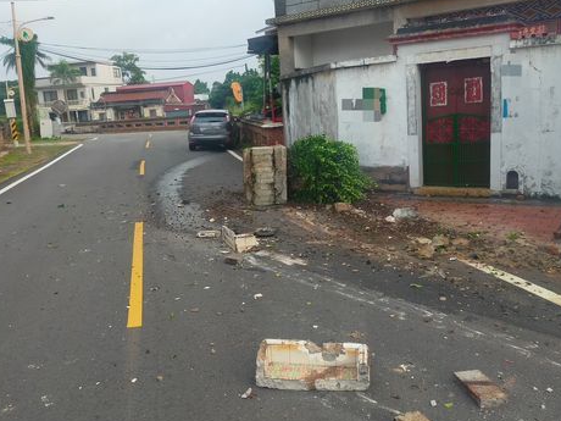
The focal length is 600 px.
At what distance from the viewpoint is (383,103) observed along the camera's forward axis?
36.9ft

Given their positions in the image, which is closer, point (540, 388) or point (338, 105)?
point (540, 388)

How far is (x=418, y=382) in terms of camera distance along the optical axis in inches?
163

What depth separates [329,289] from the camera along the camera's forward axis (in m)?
6.11

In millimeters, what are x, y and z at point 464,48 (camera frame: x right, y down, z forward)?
(3073, -2721, 10196)

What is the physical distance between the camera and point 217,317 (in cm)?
536

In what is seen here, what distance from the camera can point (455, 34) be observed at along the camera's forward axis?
33.4ft

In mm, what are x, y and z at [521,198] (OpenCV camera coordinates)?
(3974, -203, 10105)

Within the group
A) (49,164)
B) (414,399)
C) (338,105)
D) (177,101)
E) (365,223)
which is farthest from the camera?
(177,101)

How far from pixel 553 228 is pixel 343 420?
5.66 metres

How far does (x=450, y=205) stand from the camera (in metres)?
10.2

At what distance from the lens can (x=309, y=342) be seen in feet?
14.9

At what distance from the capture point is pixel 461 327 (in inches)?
200

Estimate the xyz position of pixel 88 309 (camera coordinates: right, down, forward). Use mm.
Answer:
(-1825, 938, 5661)

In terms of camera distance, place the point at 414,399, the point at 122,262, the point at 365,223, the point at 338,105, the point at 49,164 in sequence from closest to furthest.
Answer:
the point at 414,399 → the point at 122,262 → the point at 365,223 → the point at 338,105 → the point at 49,164

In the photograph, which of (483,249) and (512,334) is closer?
(512,334)

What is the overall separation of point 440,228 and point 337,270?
8.01ft

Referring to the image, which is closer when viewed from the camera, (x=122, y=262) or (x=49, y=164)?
(x=122, y=262)

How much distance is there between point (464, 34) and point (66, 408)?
28.7 ft

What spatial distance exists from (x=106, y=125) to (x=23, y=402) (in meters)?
53.1

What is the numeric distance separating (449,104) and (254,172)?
3654 mm

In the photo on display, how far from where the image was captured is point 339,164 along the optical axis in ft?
34.1

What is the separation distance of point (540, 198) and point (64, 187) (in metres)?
10.5
